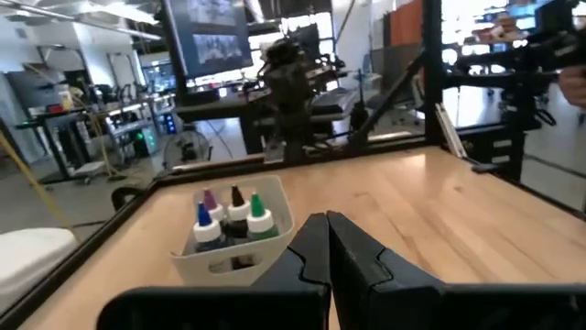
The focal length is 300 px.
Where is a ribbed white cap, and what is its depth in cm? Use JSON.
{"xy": [261, 224], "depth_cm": 30.8}
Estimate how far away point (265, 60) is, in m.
0.586
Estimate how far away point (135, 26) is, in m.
4.623
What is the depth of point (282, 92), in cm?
57.6
